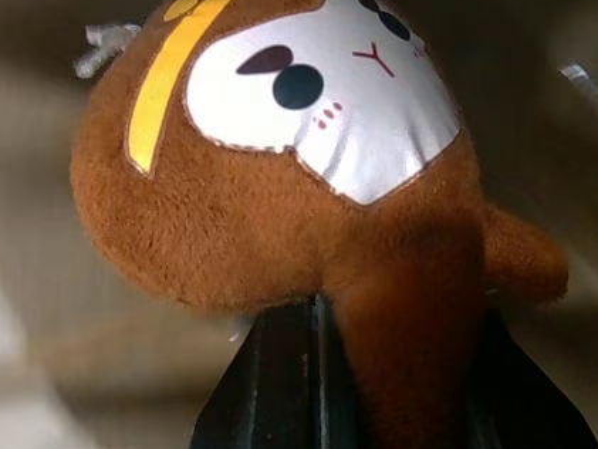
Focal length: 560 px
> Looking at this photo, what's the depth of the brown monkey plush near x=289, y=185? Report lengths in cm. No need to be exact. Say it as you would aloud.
eight centimetres
